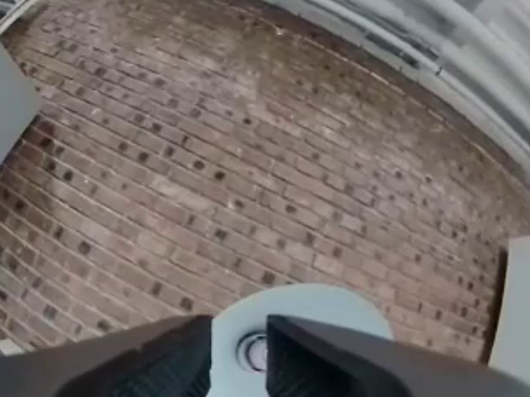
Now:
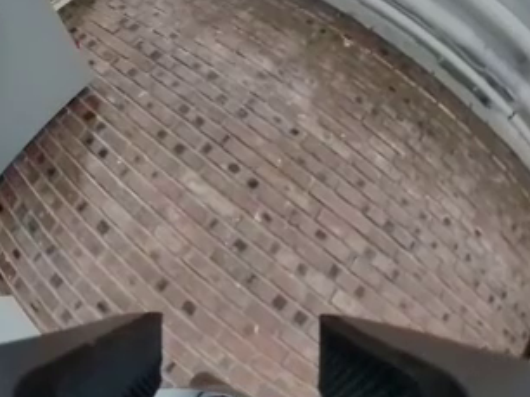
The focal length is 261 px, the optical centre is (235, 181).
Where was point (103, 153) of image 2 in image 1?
[68, 176]
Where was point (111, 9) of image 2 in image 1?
[46, 33]
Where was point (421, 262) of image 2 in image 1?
[384, 215]
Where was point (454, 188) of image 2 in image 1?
[399, 144]
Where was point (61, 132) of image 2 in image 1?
[21, 164]
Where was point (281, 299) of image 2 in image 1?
[269, 274]
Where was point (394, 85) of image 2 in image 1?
[328, 64]
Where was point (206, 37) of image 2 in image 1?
[147, 46]
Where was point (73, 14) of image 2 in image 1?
[9, 44]
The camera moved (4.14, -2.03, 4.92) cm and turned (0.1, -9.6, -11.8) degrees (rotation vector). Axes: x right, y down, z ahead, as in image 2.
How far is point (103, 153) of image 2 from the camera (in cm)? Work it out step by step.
In image 1: (68, 176)
Lens distortion: too large to triangulate
Estimated depth ≈ 84.1 cm
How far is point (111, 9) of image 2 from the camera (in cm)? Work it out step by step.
In image 1: (46, 33)
Lens distortion: too large to triangulate
Estimated depth ≈ 106.2 cm
